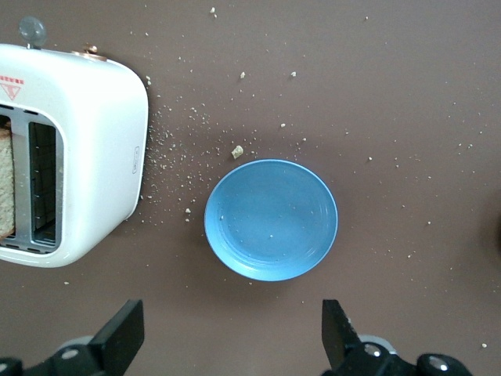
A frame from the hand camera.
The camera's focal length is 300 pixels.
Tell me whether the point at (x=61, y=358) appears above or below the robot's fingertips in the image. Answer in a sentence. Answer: The point at (x=61, y=358) appears below the robot's fingertips in the image.
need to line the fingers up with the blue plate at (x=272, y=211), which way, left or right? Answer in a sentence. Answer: From the hand's current position, the blue plate at (x=272, y=211) is to the right.
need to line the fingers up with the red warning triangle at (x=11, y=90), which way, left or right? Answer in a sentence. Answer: From the hand's current position, the red warning triangle at (x=11, y=90) is to the left.
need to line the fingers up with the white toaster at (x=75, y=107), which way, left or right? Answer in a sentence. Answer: From the hand's current position, the white toaster at (x=75, y=107) is to the left.
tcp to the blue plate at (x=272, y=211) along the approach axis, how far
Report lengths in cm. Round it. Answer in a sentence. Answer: Only counting the approach direction, the blue plate at (x=272, y=211) is forward of the fingertip plane by 30 cm.
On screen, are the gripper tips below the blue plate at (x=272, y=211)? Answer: Yes.
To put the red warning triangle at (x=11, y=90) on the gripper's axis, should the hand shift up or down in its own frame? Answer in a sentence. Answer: In the gripper frame, the vertical direction toward the red warning triangle at (x=11, y=90) is up.
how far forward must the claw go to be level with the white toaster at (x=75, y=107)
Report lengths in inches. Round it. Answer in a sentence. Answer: The remaining forward travel before the fingers are even with the white toaster at (x=75, y=107) is 5 in.
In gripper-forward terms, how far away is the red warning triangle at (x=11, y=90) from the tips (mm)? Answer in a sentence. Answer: The remaining forward travel before the fingers are even with the red warning triangle at (x=11, y=90) is 111 mm.
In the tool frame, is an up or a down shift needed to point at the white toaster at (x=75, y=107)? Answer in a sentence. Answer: To aim directly at the white toaster at (x=75, y=107), the end effector must shift, in its own frame, up.
